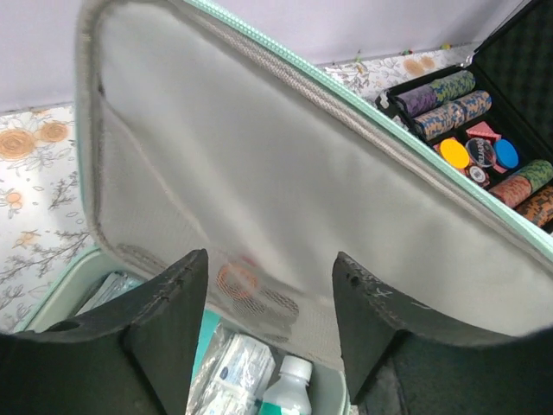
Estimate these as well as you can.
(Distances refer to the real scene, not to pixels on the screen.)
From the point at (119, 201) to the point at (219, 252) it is 7.5 cm.
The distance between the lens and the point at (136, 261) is 29.4 cm.
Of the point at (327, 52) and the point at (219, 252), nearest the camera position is the point at (219, 252).
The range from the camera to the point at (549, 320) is 15.8 cm.
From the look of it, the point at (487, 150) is 57.8 cm from the camera.
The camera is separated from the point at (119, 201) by 24.9 cm.
